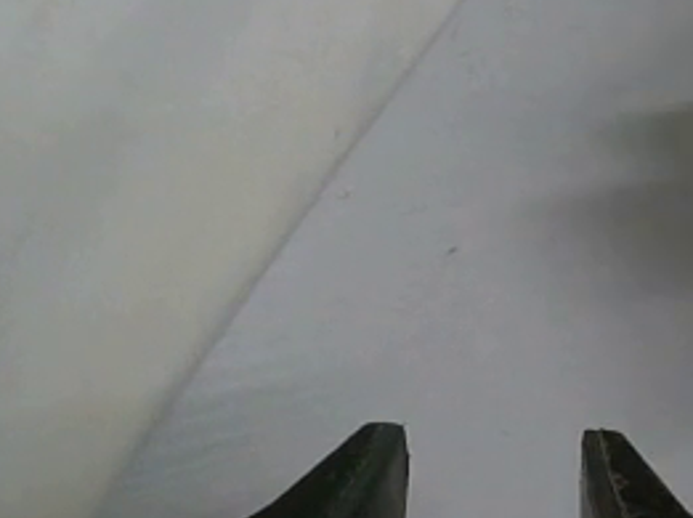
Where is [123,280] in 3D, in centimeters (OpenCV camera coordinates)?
(-4.4, 0.5, 21.9)

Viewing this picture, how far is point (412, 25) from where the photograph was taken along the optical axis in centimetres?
24.3

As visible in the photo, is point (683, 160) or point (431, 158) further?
point (683, 160)

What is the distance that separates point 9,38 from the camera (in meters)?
0.210

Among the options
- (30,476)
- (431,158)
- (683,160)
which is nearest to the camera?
(30,476)

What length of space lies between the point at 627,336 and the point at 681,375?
23 mm

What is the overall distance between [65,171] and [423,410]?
94 millimetres

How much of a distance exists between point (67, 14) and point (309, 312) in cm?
7.6

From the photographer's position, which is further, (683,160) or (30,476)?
(683,160)

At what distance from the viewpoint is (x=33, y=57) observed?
0.212 meters

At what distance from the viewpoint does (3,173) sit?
21.0cm

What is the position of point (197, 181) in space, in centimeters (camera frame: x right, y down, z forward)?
(-3.0, -1.5, 22.4)

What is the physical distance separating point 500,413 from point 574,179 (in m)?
0.062

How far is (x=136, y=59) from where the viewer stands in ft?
0.720

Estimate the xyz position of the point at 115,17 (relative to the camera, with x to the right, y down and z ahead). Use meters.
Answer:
(-0.044, -0.047, 0.218)

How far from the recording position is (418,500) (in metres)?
0.246

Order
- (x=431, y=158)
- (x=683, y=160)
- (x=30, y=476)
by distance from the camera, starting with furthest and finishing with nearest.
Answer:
1. (x=683, y=160)
2. (x=431, y=158)
3. (x=30, y=476)

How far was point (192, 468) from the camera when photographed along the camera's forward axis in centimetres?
22.5

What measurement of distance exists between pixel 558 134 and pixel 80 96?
11.3cm

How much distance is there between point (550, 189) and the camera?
0.259 m

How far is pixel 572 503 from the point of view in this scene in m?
0.264

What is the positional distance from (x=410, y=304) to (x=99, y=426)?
7.3 centimetres

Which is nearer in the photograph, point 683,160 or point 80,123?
point 80,123
